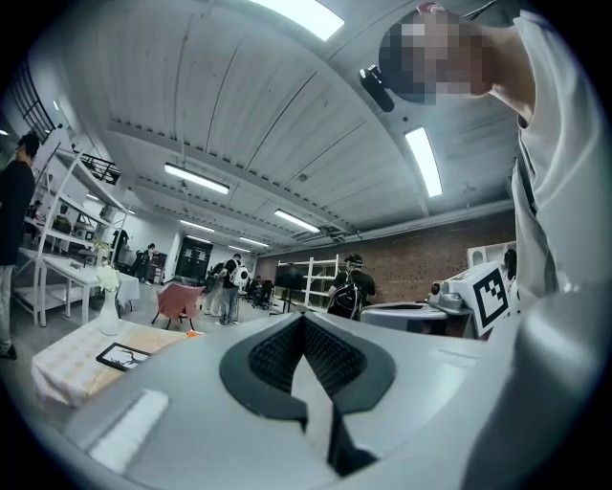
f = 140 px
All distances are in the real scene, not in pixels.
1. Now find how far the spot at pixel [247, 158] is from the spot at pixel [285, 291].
About 13.3 ft.
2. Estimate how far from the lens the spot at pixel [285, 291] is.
About 15.5 ft.
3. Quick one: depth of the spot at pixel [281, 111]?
About 4.3 ft.
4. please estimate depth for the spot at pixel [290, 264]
About 16.3 ft.
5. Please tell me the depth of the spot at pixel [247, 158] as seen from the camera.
About 6.8 ft.
